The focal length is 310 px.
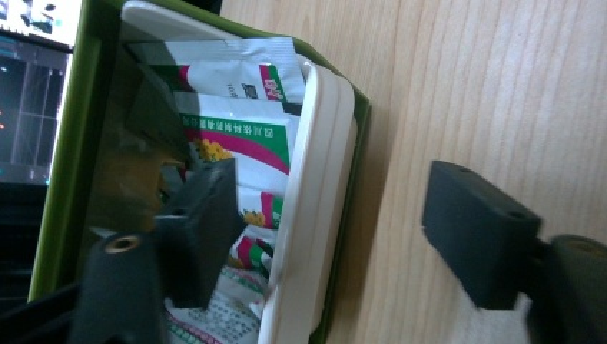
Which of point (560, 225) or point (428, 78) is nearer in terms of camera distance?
point (560, 225)

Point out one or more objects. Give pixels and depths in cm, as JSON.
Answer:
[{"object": "green box", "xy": [68, 178], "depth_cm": 10.2}]

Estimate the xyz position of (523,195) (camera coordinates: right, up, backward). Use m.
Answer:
(0.075, -0.008, -0.106)

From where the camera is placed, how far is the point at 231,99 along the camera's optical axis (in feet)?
0.434

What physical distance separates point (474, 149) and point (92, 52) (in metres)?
0.142

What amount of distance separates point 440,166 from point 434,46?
7.7 centimetres

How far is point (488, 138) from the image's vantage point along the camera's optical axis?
0.118 meters

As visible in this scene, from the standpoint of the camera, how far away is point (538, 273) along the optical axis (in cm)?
6.5

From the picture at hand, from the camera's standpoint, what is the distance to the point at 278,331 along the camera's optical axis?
0.110m

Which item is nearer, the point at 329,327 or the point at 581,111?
the point at 581,111

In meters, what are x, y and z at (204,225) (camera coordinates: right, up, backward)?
(-0.023, -0.012, -0.072)

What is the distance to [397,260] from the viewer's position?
14.3 cm

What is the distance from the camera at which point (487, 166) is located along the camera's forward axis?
0.383 ft

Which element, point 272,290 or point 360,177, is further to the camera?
point 360,177

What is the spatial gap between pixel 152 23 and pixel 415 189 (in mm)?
123

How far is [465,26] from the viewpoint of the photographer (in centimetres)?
13.1

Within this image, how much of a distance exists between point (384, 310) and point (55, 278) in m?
0.129

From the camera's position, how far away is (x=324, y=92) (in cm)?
10.8
